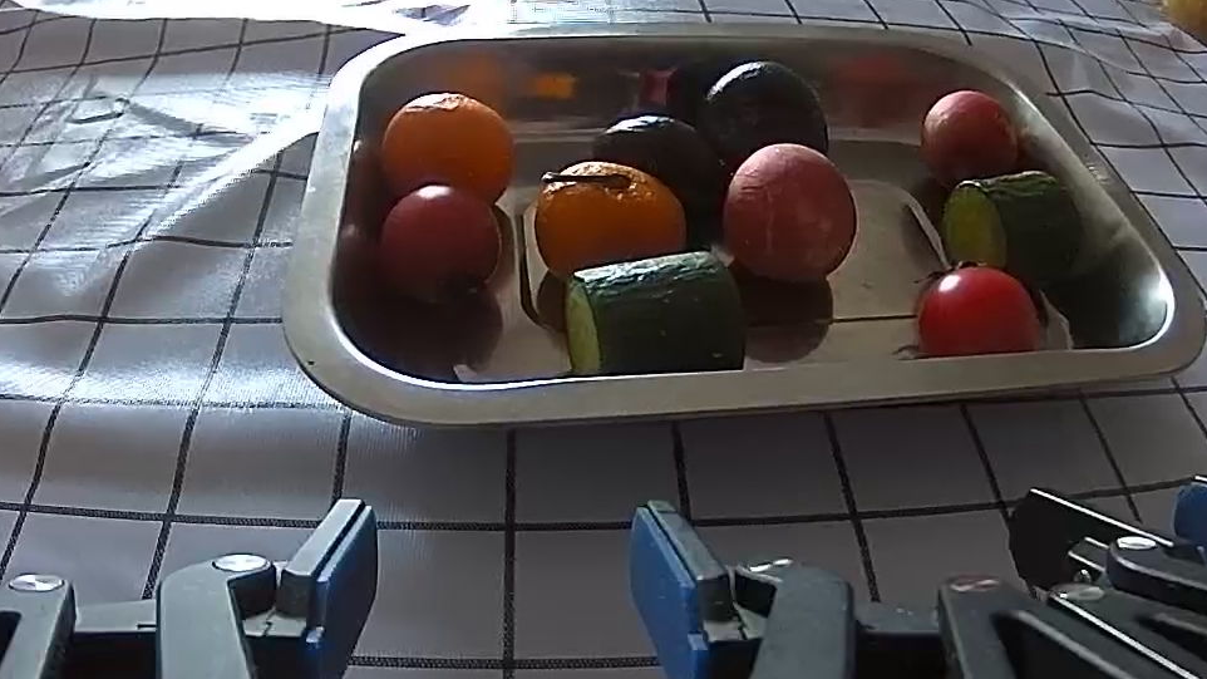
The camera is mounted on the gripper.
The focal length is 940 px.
**Question:** Image question: is the cucumber chunk up or down from the reddish apple?
**Answer:** Down

**Question:** which direction does the cucumber chunk need to be dragged to reach the tomato seen at (978, 311), right or left?
**Answer:** Right

**Question:** left or right: which way does the reddish apple go to reach the tomato seen at (978, 311)?
**Answer:** Right

**Question:** To get to the dark red fruit seen at (442, 240) in this view, which way must the reddish apple slide, left or right?
**Answer:** Left

